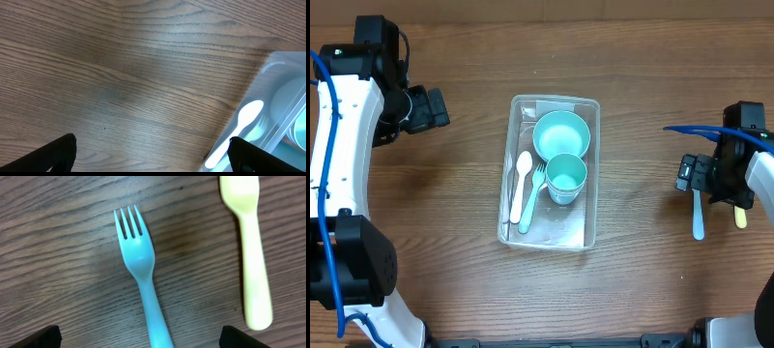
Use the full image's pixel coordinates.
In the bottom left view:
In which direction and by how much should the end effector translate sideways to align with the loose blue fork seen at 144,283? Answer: 0.005 meters right
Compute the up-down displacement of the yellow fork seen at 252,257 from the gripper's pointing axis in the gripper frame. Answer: 0.027 meters up
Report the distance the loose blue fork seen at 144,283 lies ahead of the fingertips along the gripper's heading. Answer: About 0.051 meters
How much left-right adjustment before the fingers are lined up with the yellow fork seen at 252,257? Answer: 0.087 meters right
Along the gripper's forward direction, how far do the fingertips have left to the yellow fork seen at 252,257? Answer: About 0.053 meters
